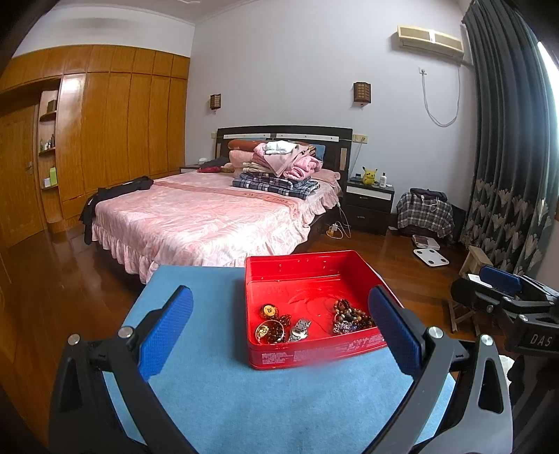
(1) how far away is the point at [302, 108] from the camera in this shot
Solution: Somewhere near 229 cm.
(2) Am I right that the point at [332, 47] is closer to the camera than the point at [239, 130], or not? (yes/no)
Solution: Yes
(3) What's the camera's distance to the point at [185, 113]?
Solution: Looks like 310 cm.
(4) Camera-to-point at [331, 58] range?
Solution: Close to 189 cm.
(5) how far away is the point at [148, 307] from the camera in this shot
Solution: Estimated at 35 cm.
